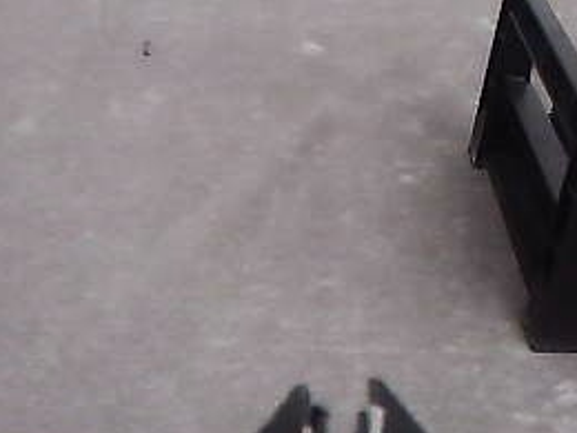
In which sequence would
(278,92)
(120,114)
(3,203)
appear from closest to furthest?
(3,203) < (120,114) < (278,92)

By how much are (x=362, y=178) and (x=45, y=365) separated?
149mm

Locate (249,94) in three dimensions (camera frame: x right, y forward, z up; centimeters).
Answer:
(-1.7, 43.9, 5.3)

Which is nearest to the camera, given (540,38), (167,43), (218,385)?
(218,385)

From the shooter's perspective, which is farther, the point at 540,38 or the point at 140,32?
the point at 140,32

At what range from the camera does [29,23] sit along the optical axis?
478mm

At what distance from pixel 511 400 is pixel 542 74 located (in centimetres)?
10.5

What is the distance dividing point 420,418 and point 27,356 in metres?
0.114

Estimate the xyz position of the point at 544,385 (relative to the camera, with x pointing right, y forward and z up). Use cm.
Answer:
(7.7, 30.3, -5.1)

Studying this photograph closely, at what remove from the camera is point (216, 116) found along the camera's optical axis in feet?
1.376

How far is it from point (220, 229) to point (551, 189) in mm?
115

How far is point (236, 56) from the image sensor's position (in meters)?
0.468

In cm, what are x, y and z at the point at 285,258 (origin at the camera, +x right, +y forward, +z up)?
(-0.1, 34.4, -1.4)

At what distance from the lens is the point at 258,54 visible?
47.2 cm

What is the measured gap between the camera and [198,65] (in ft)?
1.502

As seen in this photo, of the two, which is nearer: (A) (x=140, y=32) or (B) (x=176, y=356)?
(B) (x=176, y=356)

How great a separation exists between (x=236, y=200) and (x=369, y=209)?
0.049 m

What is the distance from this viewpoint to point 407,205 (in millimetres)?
378

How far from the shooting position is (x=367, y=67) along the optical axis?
47.1 centimetres

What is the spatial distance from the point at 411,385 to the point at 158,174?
0.442 feet

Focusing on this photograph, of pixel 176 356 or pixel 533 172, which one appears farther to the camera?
pixel 533 172

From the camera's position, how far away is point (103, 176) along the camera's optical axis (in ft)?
1.236

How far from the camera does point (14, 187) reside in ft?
1.198
